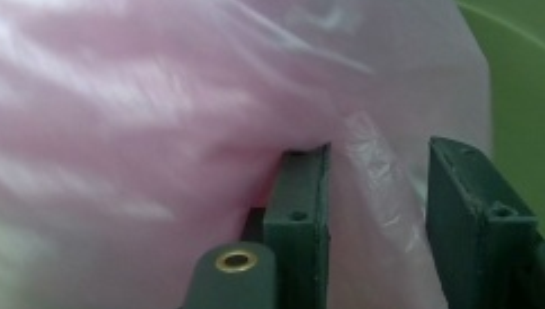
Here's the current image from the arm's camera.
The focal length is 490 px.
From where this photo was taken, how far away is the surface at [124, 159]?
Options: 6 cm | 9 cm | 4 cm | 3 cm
9 cm
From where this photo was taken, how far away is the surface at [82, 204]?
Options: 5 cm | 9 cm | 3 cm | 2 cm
9 cm
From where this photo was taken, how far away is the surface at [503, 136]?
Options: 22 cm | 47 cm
22 cm
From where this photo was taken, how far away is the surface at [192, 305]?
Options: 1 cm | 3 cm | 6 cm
6 cm
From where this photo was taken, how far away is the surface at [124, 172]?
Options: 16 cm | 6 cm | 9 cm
9 cm
